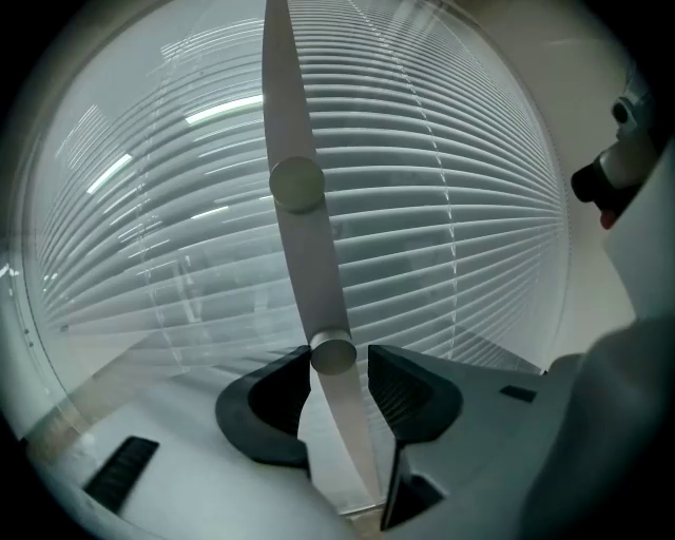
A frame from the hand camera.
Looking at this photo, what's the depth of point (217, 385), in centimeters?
13 cm
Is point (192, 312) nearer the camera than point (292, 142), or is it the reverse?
Point (292, 142)
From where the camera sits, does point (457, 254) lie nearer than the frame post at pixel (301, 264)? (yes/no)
No
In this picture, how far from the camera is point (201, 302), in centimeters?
12 cm
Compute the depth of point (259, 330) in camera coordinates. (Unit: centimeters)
13 cm
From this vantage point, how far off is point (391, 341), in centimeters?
17 cm
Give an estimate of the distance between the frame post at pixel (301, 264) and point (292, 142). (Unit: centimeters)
8 cm
